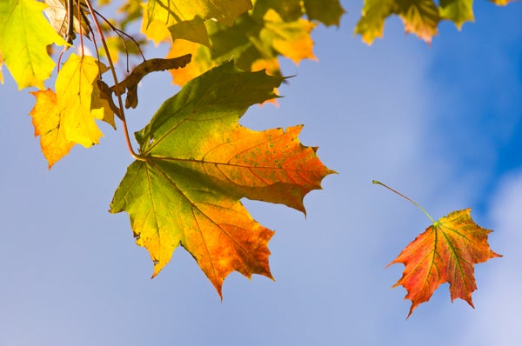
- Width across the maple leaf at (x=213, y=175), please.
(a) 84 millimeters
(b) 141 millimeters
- b
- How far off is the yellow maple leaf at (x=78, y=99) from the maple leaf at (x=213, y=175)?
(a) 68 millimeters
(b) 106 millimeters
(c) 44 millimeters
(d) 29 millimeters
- b
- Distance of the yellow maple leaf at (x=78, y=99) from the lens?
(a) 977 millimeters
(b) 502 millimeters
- b
